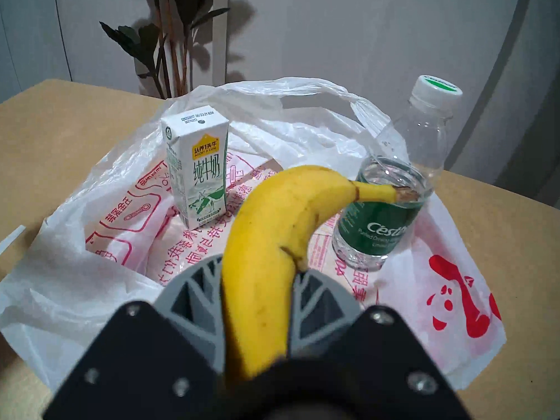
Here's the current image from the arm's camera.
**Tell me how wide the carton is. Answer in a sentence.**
That'd be about 5.4 cm.

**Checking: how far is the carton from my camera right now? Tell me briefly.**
Close to 24.4 cm.

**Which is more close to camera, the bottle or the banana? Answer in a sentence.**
I'd say the banana.

